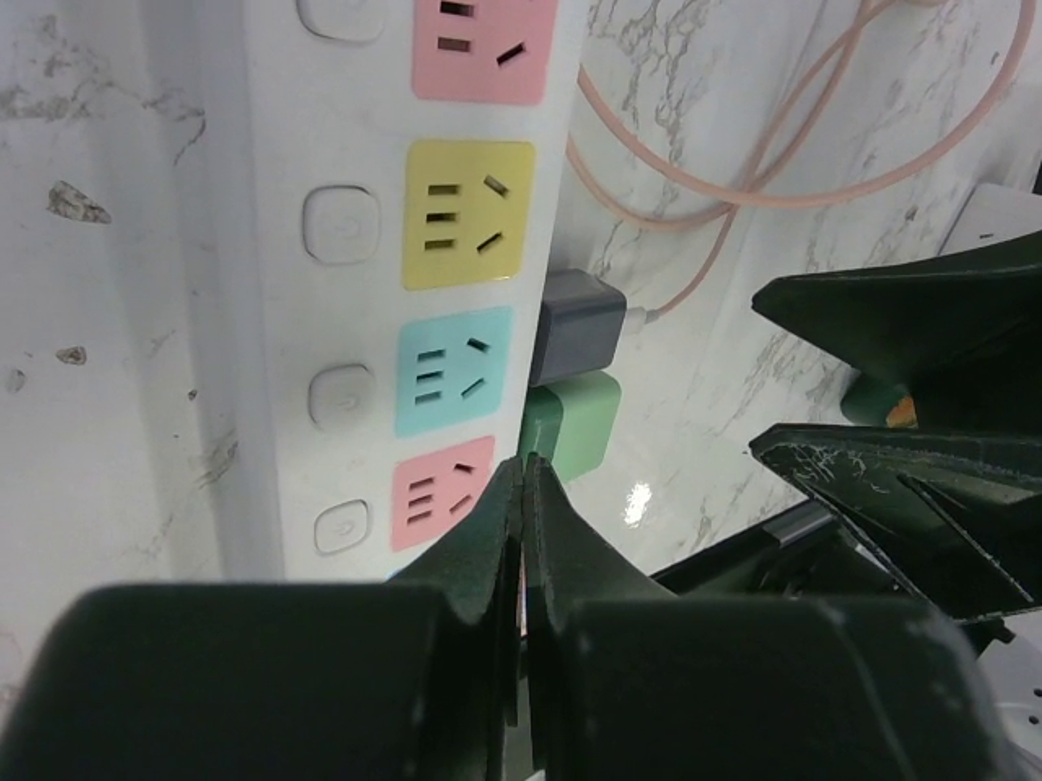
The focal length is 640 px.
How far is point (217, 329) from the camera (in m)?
0.157
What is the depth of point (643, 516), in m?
0.347
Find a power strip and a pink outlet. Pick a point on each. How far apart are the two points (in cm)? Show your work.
Power strip: at (385, 137), depth ≈ 12.7 cm
Pink outlet: at (479, 49), depth ≈ 13.0 cm
Gap across the image ≈ 2.7 cm
Depth gap = 13.0 - 12.7 = 0.3 cm
Distance = √(gap across the image² + depth gap²) = √(2.7² + 0.3²) = 2.7 cm
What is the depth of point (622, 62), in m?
0.191
